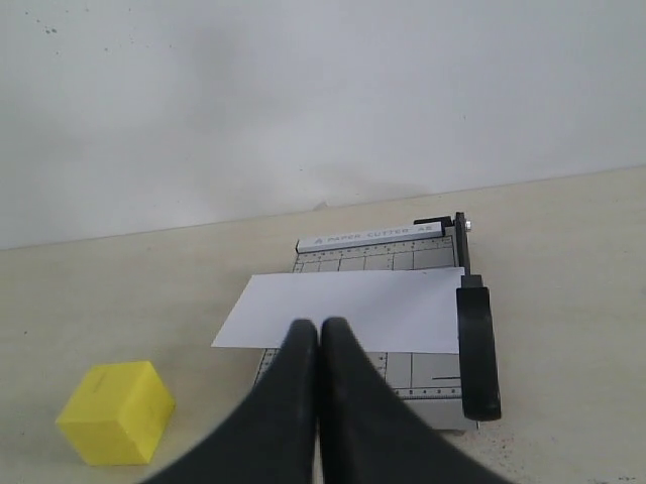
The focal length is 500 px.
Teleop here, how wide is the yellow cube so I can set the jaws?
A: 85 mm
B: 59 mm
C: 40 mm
A: 85 mm
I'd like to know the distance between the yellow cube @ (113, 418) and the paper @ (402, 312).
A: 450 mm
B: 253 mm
B: 253 mm
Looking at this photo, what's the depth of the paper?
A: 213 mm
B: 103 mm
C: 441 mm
C: 441 mm
